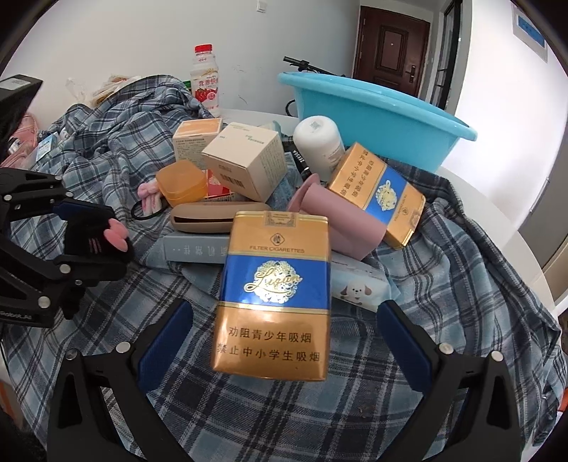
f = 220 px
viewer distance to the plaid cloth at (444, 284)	144 mm
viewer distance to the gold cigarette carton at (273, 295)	98 mm
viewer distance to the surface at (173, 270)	150 mm
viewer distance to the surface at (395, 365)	117 mm
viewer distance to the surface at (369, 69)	2708 mm
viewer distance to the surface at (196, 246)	136 mm
